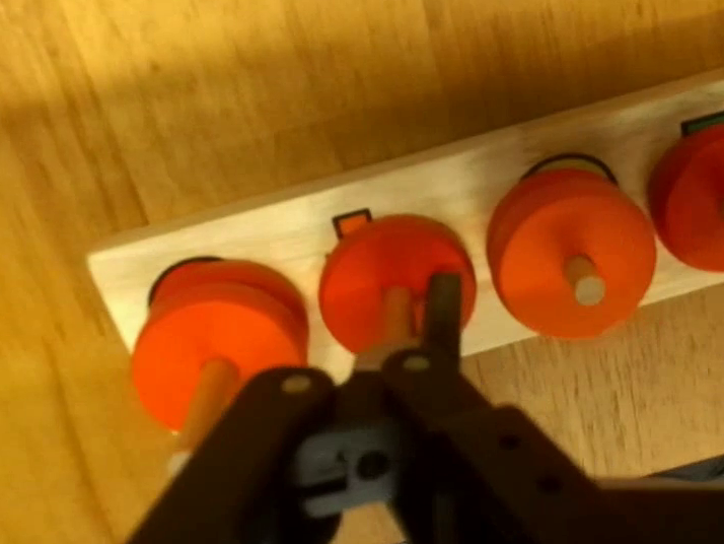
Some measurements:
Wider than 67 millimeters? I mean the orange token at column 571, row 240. no
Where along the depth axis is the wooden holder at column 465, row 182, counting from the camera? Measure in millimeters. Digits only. 171
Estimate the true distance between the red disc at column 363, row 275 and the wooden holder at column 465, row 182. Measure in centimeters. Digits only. 3.2
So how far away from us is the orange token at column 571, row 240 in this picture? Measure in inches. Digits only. 6.2
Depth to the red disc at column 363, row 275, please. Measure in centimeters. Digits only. 16.6
